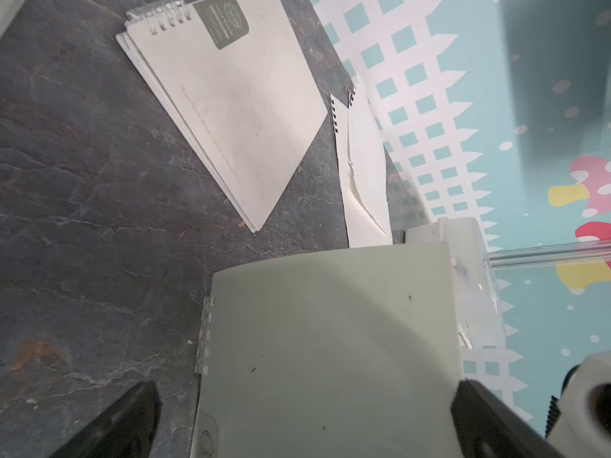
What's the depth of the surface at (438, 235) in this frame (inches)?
22.1
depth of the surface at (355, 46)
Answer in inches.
19.0
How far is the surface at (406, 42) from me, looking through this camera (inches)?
18.4
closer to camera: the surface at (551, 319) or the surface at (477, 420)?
surface at (477, 420)
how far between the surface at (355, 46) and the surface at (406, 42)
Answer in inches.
3.1
